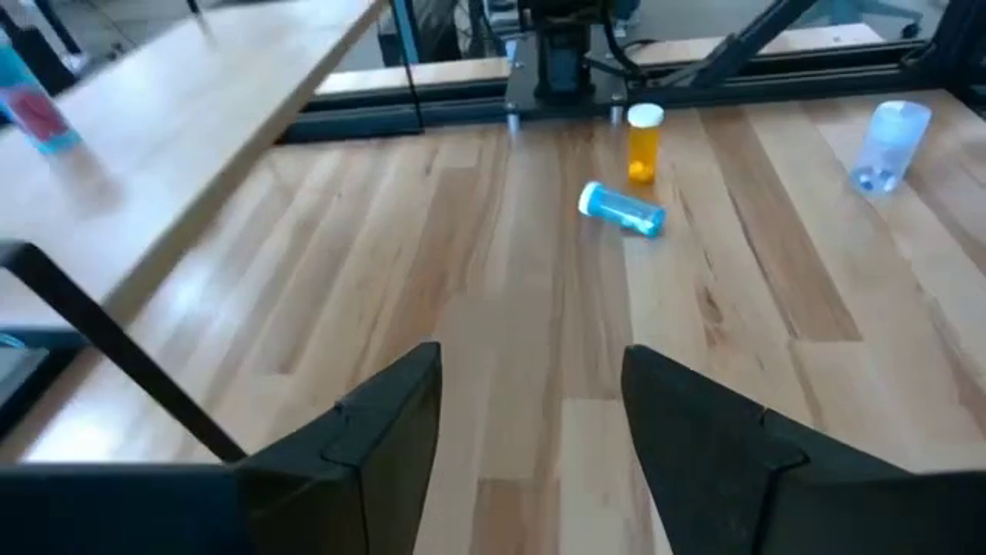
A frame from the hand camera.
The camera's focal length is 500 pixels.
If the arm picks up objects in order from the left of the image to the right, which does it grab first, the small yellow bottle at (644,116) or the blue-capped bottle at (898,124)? the small yellow bottle
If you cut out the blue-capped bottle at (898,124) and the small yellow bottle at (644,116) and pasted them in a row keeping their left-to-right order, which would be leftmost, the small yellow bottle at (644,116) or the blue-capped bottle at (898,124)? the small yellow bottle
